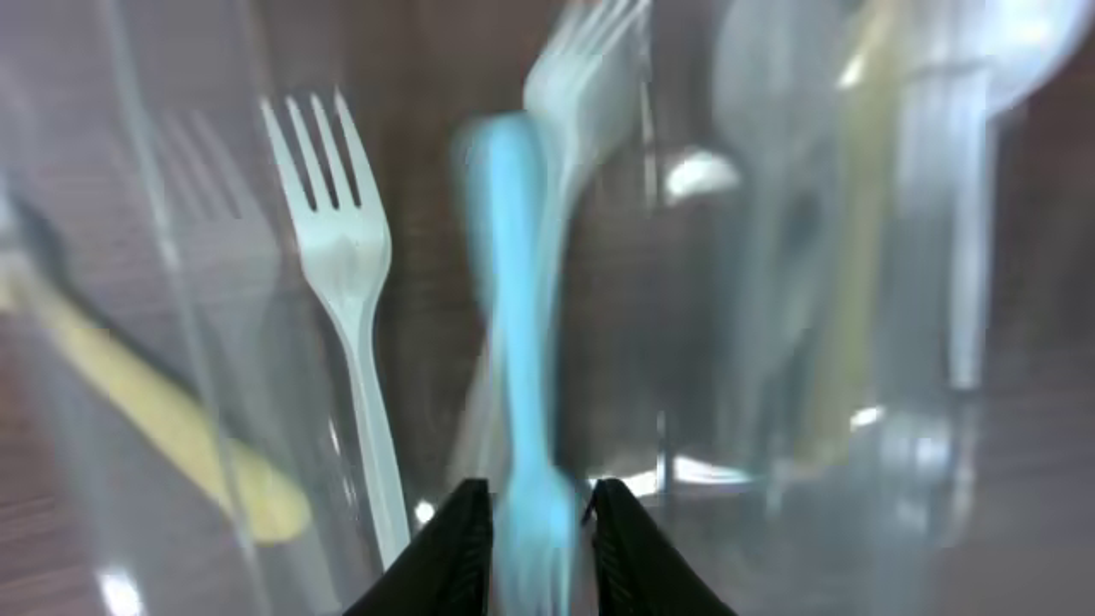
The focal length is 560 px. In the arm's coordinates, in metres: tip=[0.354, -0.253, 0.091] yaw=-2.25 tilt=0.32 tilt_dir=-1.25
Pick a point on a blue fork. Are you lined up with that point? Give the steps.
Blue fork: at (510, 291)
Spot straight below the gripper: (496, 355)
Error right in the image ~ 0.005 m
Error up in the image ~ 0.023 m
Image right, in the arm's axes = (cos(yaw), sin(yaw)) = (cos(-2.25), sin(-2.25)) = (-0.628, -0.778)
Image up, in the arm's axes = (-sin(yaw), cos(yaw)) = (0.778, -0.628)
Move = error right * image right + error up * image up = 0.005 * (-0.628, -0.778) + 0.023 * (0.778, -0.628) = (0.015, -0.018) m
Goal = tip + move = (0.354, -0.253) + (0.015, -0.018) = (0.369, -0.271) m
Distance to move = sqrt(0.015**2 + (-0.018)**2) = 0.023 m
Lined up (within 0.02 m)? 0.023 >= 0.02, so no
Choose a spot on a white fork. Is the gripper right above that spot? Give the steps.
White fork: at (339, 274)
Spot straight below the gripper: (496, 355)
Error right in the image ~ -0.050 m
Error up in the image ~ 0.028 m
Image right, in the arm's axes = (cos(yaw), sin(yaw)) = (cos(-2.25), sin(-2.25)) = (-0.628, -0.778)
Image up, in the arm's axes = (-sin(yaw), cos(yaw)) = (0.778, -0.628)
Move = error right * image right + error up * image up = -0.050 * (-0.628, -0.778) + 0.028 * (0.778, -0.628) = (0.053, 0.021) m
Goal = tip + move = (0.354, -0.253) + (0.053, 0.021) = (0.407, -0.232) m
Distance to move = sqrt(0.053**2 + 0.021**2) = 0.057 m
Lined up (within 0.02 m)? 0.057 >= 0.02, so no
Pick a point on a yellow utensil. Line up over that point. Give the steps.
Yellow utensil: at (163, 420)
Spot straight below the gripper: (496, 355)
Error right in the image ~ -0.108 m
Error up in the image ~ -0.019 m
Image right, in the arm's axes = (cos(yaw), sin(yaw)) = (cos(-2.25), sin(-2.25)) = (-0.628, -0.778)
Image up, in the arm's axes = (-sin(yaw), cos(yaw)) = (0.778, -0.628)
Move = error right * image right + error up * image up = -0.108 * (-0.628, -0.778) + (-0.019) * (0.778, -0.628) = (0.053, 0.096) m
Goal = tip + move = (0.354, -0.253) + (0.053, 0.096) = (0.407, -0.157) m
Distance to move = sqrt(0.053**2 + 0.096**2) = 0.110 m
Lined up before the move (within 0.02 m)? 0.110 >= 0.02, so no
